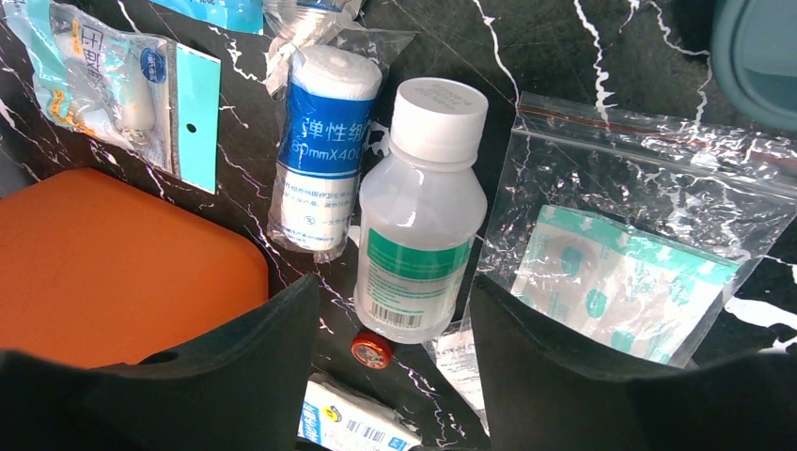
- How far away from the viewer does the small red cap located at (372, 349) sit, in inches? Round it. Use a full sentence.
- The small red cap located at (372, 349) is at a depth of 10 inches.
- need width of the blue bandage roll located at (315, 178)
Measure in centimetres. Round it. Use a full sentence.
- The blue bandage roll located at (315, 178) has a width of 3 centimetres.
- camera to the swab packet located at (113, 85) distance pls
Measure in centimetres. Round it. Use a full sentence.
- The depth of the swab packet located at (113, 85) is 19 centimetres.
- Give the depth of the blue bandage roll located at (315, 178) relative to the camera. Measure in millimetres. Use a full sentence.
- From the viewpoint of this photo, the blue bandage roll located at (315, 178) is 153 millimetres away.
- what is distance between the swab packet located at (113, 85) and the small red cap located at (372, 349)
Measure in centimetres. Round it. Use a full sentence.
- Measured in 3D, the distance from the swab packet located at (113, 85) to the small red cap located at (372, 349) is 19 centimetres.
